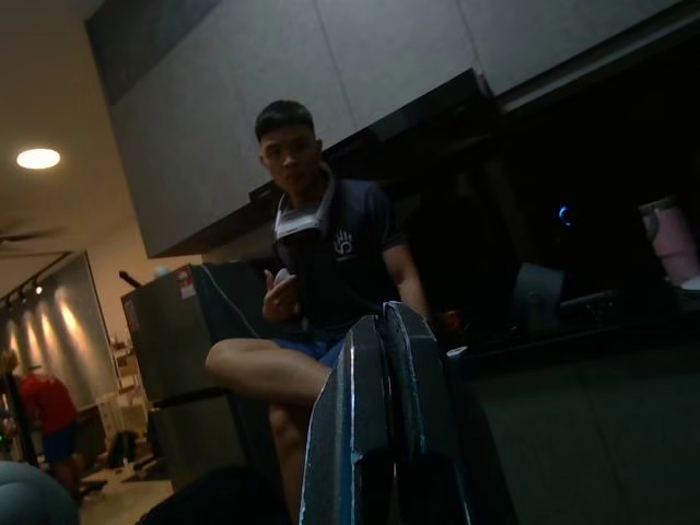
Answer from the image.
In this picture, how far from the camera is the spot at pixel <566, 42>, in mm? 1075mm
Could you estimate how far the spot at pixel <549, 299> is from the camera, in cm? 100.7cm
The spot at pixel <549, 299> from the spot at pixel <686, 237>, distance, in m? 0.361m
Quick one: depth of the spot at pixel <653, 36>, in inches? 39.7in
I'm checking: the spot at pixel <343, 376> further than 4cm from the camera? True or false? True
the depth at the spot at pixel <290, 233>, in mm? 1176mm
